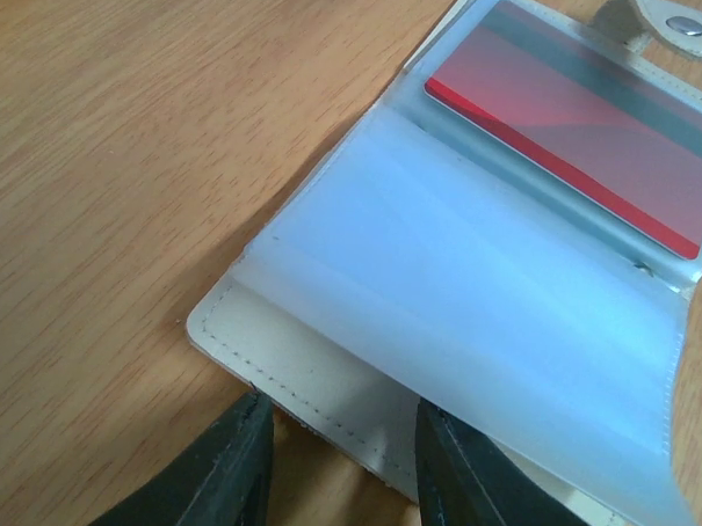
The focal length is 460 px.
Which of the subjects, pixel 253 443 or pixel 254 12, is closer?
pixel 253 443

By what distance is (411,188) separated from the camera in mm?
115

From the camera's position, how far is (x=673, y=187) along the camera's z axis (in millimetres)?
129

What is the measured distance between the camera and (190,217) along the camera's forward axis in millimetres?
114

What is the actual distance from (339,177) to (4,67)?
0.098 meters

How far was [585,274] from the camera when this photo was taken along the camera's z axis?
0.116 m

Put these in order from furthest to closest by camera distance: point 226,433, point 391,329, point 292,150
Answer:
point 292,150, point 391,329, point 226,433

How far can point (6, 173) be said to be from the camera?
11.0 centimetres

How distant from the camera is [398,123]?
0.124 metres

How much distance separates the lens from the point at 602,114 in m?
0.135

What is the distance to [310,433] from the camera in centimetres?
10.0

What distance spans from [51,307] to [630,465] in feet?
0.439

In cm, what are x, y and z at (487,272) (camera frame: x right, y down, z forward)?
(3.3, 0.2, 10.9)

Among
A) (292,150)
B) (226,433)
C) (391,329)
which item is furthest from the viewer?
(292,150)

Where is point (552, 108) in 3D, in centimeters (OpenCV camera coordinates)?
(5.9, -4.5, 13.2)

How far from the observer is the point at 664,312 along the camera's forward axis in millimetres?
117

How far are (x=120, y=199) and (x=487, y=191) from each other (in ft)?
0.310

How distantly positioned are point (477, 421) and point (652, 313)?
0.190ft

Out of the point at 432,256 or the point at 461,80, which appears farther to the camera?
the point at 461,80

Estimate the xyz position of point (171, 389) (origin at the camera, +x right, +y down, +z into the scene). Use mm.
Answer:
(-40, 28, 99)

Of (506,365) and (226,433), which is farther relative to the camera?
(506,365)

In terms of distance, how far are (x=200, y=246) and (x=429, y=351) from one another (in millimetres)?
61

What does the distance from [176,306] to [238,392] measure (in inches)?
0.98
